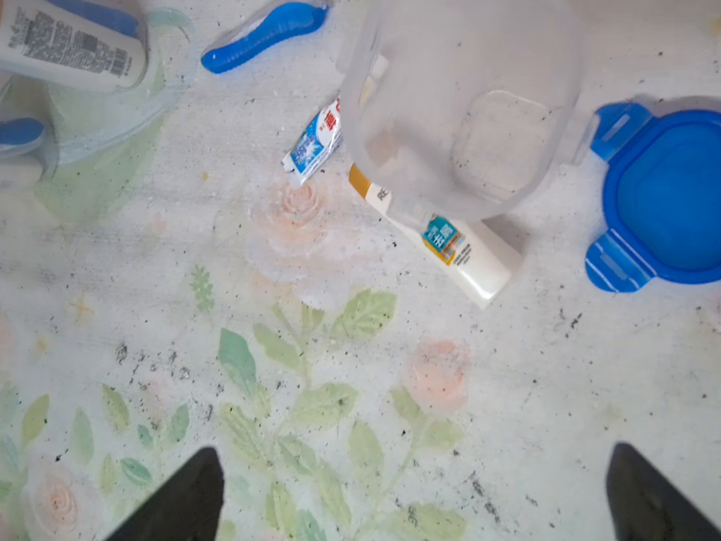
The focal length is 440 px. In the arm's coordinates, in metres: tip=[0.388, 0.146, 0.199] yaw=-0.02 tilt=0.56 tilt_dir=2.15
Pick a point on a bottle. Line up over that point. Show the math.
Bottle: at (473, 254)
Spot straight below the gripper: (516, 299)
Gap right in the image ≈ -0.022 m
Gap up in the image ≈ 0.028 m
Image right, in the arm's axes = (cos(yaw), sin(yaw)) = (cos(-0.02), sin(-0.02)) = (1.000, -0.020)
Image up, in the arm's axes = (-sin(yaw), cos(yaw)) = (0.020, 1.000)
Move = gap right · image right + gap up · image up = -0.022 · (1.000, -0.020) + 0.028 · (0.020, 1.000) = (-0.021, 0.028) m
New position = tip + move = (0.388, 0.146) + (-0.021, 0.028) = (0.367, 0.174) m
Length of the move = √((-0.021)² + 0.028²) = 0.035 m
Lined up already (within 0.02 m)? 0.035 ≥ 0.02, so no
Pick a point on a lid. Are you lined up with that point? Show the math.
Lid: at (695, 178)
Spot straight below the gripper: (516, 299)
Gap right in the image ≈ 0.095 m
Gap up in the image ≈ 0.070 m
Image right, in the arm's axes = (cos(yaw), sin(yaw)) = (cos(-0.02), sin(-0.02)) = (1.000, -0.020)
Image up, in the arm's axes = (-sin(yaw), cos(yaw)) = (0.020, 1.000)
Move = gap right · image right + gap up · image up = 0.095 · (1.000, -0.020) + 0.070 · (0.020, 1.000) = (0.096, 0.068) m
New position = tip + move = (0.388, 0.146) + (0.096, 0.068) = (0.484, 0.214) m
Length of the move = √(0.096² + 0.068²) = 0.118 m
Lined up (within 0.02 m)? 0.118 ≥ 0.02, so no
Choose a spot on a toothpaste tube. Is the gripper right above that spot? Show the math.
Toothpaste tube: at (321, 137)
Spot straight below the gripper: (516, 299)
Gap right in the image ≈ -0.133 m
Gap up in the image ≈ 0.098 m
Image right, in the arm's axes = (cos(yaw), sin(yaw)) = (cos(-0.02), sin(-0.02)) = (1.000, -0.020)
Image up, in the arm's axes = (-sin(yaw), cos(yaw)) = (0.020, 1.000)
Move = gap right · image right + gap up · image up = -0.133 · (1.000, -0.020) + 0.098 · (0.020, 1.000) = (-0.131, 0.101) m
New position = tip + move = (0.388, 0.146) + (-0.131, 0.101) = (0.257, 0.247) m
Length of the move = √((-0.131)² + 0.101²) = 0.165 m
Lined up (within 0.02 m)? 0.165 ≥ 0.02, so no
